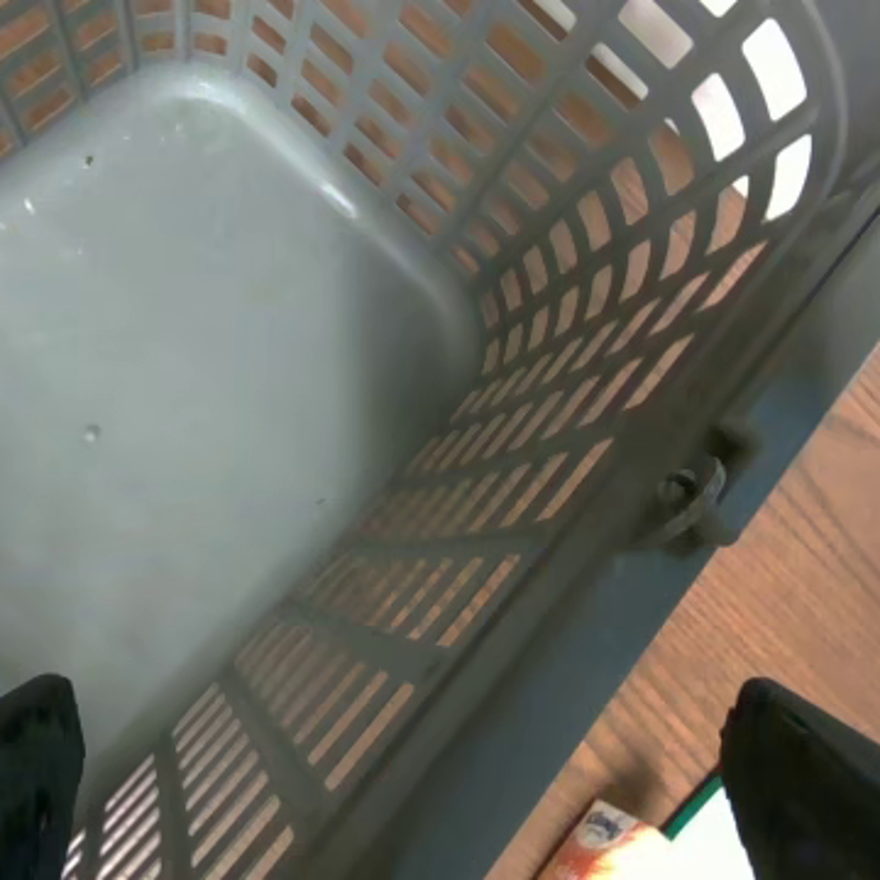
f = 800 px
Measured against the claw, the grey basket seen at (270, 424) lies left.
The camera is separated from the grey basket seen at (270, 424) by 0.382 m.
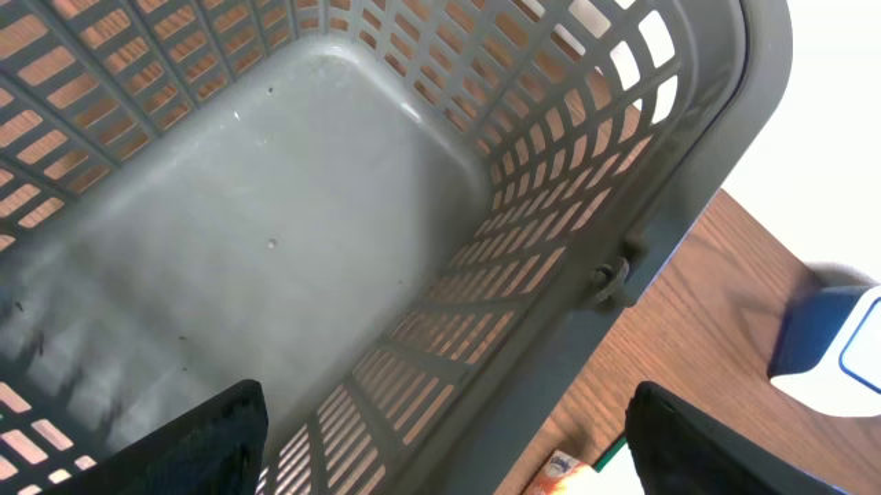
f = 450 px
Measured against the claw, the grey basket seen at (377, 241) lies left.
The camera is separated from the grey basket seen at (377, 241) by 0.382 m.
